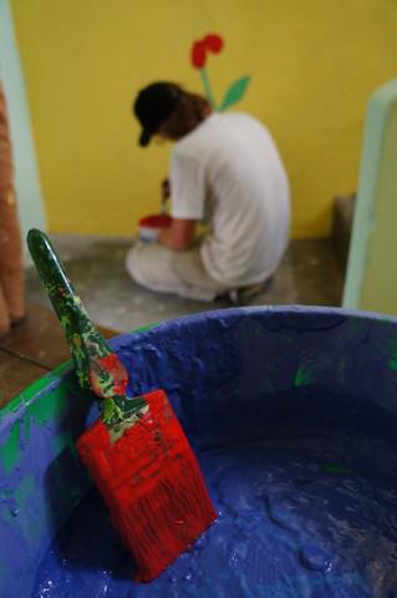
The camera's distance to the black cap at x=154, y=107 comes out to 9.6 feet.
